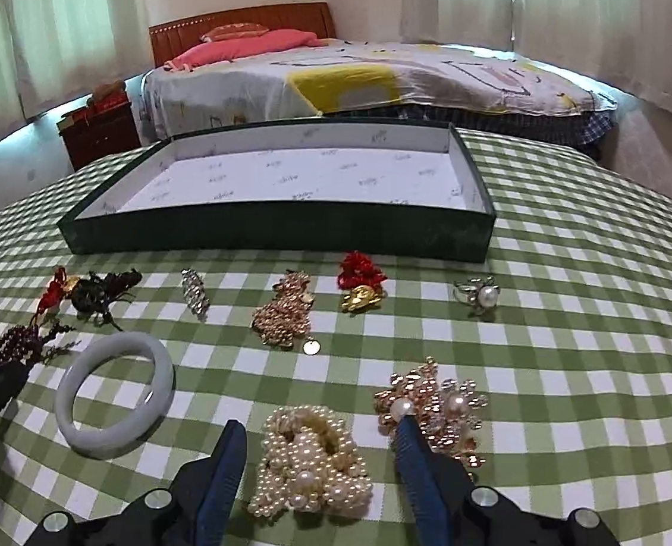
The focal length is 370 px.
Q: How far is pixel (278, 123) from me, looking through this camera? Give it in cm. No need to be exact.
A: 38
Q: How far is it from pixel (278, 123) over to pixel (347, 136)? Give it in cm. No need to be exact.
A: 8
Q: Need the closer of pixel (337, 77) and pixel (347, 136) to the camera.
A: pixel (347, 136)
Q: Is pixel (379, 389) less than 30 cm out from the lens? Return a boolean.
A: true
Q: What's the distance between pixel (337, 77) and pixel (379, 389)? Give it in cm. No need to be exact.
A: 59
